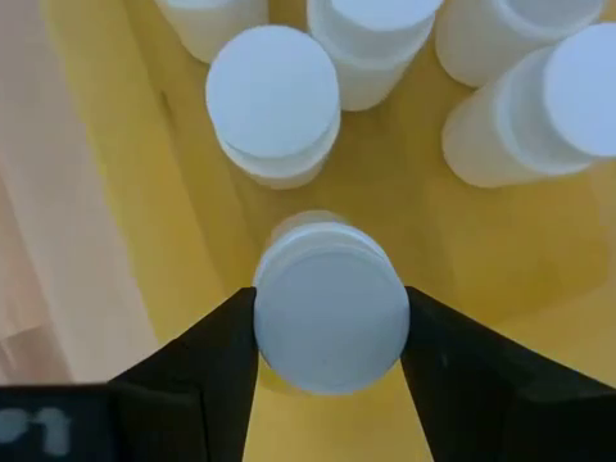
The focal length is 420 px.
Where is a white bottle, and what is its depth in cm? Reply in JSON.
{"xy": [575, 109], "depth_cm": 10.9}
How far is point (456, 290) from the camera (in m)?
0.182
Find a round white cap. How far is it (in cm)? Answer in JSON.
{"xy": [272, 91], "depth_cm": 11.0}
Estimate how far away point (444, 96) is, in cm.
17.9
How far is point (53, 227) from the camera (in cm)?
18.3
